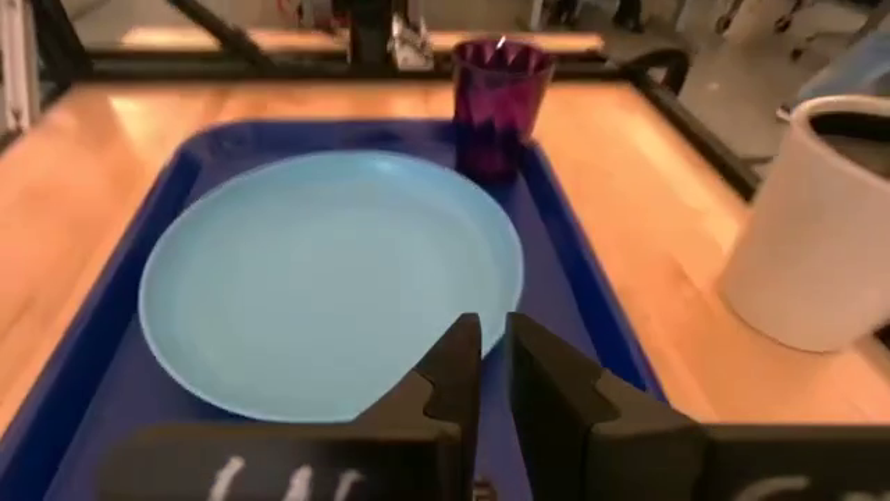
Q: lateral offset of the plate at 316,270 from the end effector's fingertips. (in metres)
0.108 m left, approximately.

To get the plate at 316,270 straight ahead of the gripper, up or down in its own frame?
It's down in the gripper's frame.

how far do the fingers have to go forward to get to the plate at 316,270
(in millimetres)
Close to 209 mm.

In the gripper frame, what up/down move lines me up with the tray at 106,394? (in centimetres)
Go 11.3 cm down.

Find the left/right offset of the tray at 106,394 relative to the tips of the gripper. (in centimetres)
21.1 cm left, more or less.

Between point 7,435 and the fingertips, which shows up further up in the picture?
The fingertips are further up in the picture.

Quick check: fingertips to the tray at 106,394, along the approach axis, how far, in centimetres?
11.8 cm from the fingertips.

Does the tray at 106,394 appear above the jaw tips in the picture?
No.

